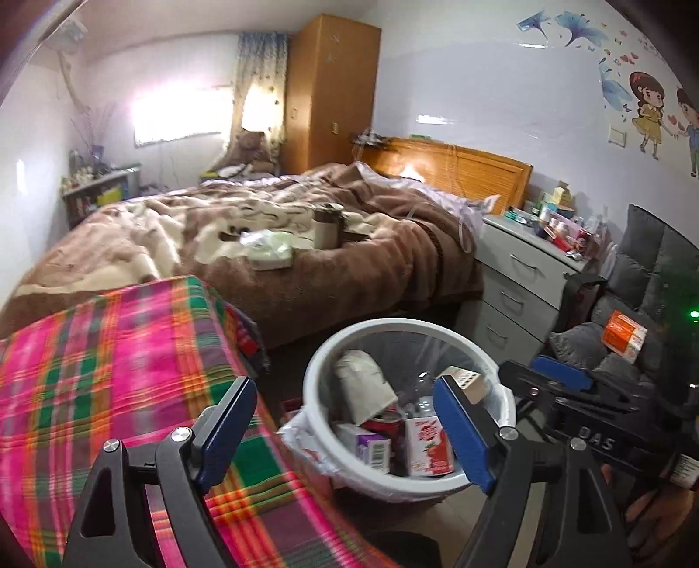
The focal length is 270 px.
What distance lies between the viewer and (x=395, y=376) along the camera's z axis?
39.3 cm

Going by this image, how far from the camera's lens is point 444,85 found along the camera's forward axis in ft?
3.887

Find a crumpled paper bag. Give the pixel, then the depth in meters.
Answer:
[363,389], 0.292 meters

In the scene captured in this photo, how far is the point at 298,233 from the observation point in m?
0.829

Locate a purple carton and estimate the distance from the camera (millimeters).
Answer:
(369, 446), 217 millimeters

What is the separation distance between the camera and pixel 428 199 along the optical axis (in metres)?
0.984

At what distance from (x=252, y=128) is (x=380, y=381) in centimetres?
264.7

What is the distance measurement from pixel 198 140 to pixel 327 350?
8.750ft

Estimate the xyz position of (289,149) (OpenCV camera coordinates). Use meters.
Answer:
(-0.522, -1.432, 2.113)

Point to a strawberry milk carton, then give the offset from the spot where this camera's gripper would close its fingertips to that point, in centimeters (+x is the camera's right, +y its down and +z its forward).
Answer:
(426, 446), offset (8.9, 12.1, 13.3)

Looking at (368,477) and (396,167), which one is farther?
(396,167)

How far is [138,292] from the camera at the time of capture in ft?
1.186

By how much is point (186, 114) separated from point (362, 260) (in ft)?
8.135

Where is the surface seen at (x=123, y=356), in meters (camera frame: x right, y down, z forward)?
(-0.287, 0.064, 0.253)

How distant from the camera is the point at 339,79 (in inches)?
60.32

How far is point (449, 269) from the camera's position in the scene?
2.800 ft

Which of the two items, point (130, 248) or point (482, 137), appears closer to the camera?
point (130, 248)

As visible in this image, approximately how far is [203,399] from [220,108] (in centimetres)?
274.8

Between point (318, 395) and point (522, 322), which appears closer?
point (318, 395)

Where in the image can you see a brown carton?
(465, 380)

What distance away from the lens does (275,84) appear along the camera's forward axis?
1823mm

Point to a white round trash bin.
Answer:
(503, 393)

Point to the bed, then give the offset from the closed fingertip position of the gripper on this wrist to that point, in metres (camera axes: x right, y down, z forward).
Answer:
(349, 280), offset (0.007, -0.100, 0.539)
